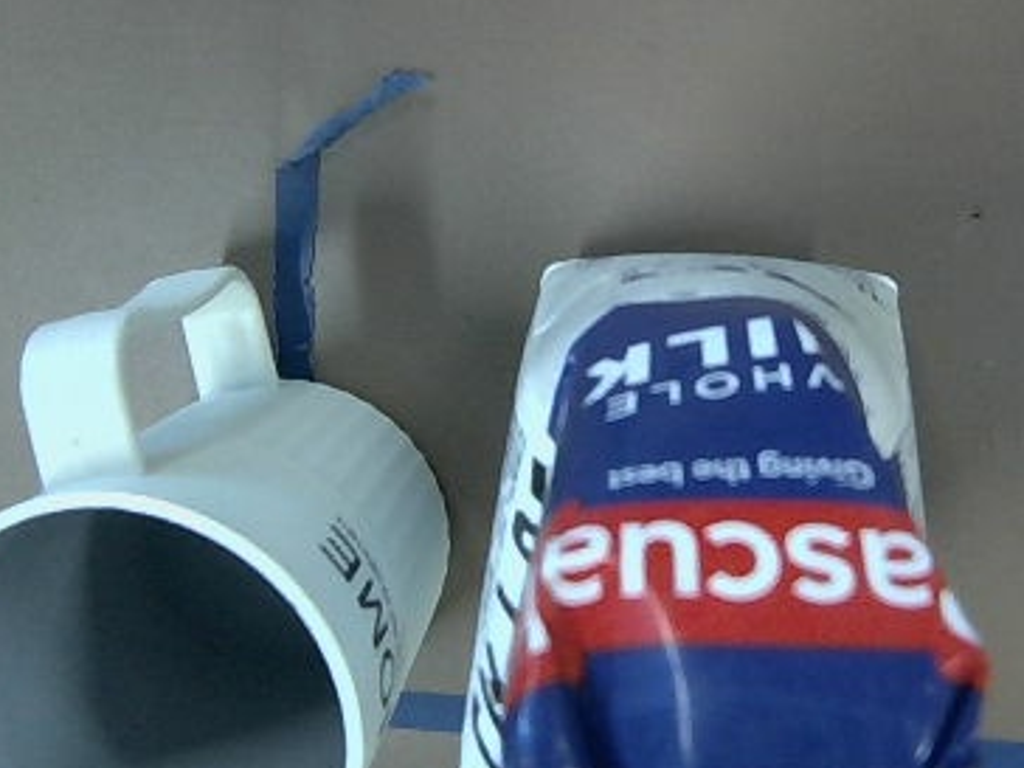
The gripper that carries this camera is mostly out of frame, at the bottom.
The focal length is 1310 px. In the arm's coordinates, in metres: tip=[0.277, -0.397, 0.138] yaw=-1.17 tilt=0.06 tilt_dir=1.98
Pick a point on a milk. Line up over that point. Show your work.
Milk: at (727, 572)
Where the gripper would land: (698, 763)
Error right in the image ≈ 0.003 m
Error up in the image ≈ 0.028 m
Image right, in the arm's axes = (cos(yaw), sin(yaw)) = (cos(-1.17), sin(-1.17)) = (0.390, -0.921)
Image up, in the arm's axes = (-sin(yaw), cos(yaw)) = (0.921, 0.390)
Move = error right × image right + error up × image up = 0.003 × (0.390, -0.921) + 0.028 × (0.921, 0.390) = (0.027, 0.008) m
Target = tip + move = (0.277, -0.397) + (0.027, 0.008) = (0.304, -0.389) m
Length of the move = √(0.027² + 0.008²) = 0.028 m
Lined up already (within 0.02 m)? 0.028 ≥ 0.02, so no
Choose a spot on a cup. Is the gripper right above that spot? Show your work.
Cup: at (158, 704)
Where the gripper would land: (698, 763)
Error right in the image ≈ -0.117 m
Error up in the image ≈ -0.042 m (as if seen from straight overhead; perspective puts the point's pixel above the landing spot)
Image right, in the arm's axes = (cos(yaw), sin(yaw)) = (cos(-1.17), sin(-1.17)) = (0.390, -0.921)
Image up, in the arm's axes = (-sin(yaw), cos(yaw)) = (0.921, 0.390)
Move = error right × image right + error up × image up = -0.117 × (0.390, -0.921) + (-0.042) × (0.921, 0.390) = (-0.084, 0.091) m
Target = tip + move = (0.277, -0.397) + (-0.084, 0.091) = (0.193, -0.306) m
Length of the move = √((-0.084)² + 0.091²) = 0.124 m
Lined up (within 0.02 m)? 0.124 ≥ 0.02, so no
